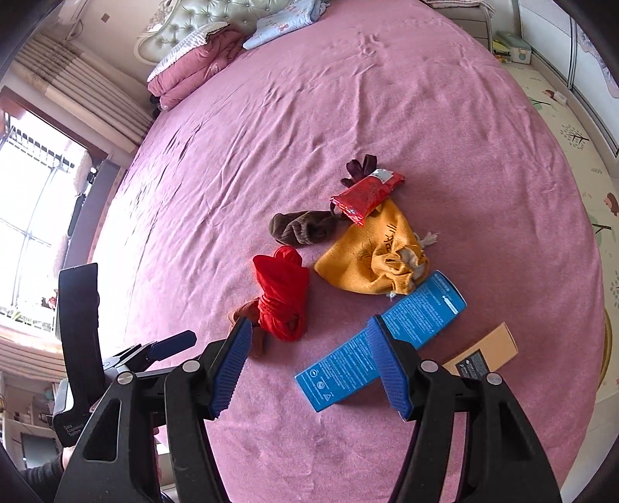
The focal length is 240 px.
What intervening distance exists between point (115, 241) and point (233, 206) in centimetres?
82.1

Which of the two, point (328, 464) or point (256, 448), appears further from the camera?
point (256, 448)

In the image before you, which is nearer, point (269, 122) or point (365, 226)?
point (365, 226)

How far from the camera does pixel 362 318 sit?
10.11 inches

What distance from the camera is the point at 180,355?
37.8 centimetres

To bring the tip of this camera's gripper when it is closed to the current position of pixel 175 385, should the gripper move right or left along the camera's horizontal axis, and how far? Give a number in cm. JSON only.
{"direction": "left", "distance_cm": 4.8}

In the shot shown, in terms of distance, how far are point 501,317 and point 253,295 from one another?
1.068 feet

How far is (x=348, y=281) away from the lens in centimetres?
24.0

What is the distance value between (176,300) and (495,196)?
0.571m

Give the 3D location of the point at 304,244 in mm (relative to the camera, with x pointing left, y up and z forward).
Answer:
(5, 21, 326)

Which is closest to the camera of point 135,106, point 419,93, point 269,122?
point 419,93

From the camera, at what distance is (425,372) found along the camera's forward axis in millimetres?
74

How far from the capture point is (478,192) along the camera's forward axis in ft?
0.765

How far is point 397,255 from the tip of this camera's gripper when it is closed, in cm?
9.9

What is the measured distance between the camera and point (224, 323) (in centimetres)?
34.9

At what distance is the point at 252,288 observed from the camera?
0.345 metres

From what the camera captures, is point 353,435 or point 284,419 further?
point 284,419

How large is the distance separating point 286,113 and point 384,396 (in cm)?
54.5

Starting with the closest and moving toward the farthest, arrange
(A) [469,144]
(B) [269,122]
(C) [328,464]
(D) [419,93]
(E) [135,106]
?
(C) [328,464], (A) [469,144], (D) [419,93], (B) [269,122], (E) [135,106]

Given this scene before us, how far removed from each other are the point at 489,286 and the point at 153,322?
0.622 metres

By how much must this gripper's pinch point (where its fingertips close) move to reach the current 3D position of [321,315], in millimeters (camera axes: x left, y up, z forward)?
(-15, -30, 151)

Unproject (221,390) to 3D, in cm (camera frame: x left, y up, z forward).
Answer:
(3.3, -5.0, 7.6)

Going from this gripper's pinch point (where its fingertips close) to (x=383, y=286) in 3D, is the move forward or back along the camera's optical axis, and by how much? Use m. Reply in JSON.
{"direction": "forward", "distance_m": 0.074}

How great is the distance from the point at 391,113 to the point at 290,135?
20.0cm

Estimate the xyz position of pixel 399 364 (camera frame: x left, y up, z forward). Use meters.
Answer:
(-0.036, -0.041, 0.083)

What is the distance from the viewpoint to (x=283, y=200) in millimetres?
375

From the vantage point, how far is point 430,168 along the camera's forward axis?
274 millimetres
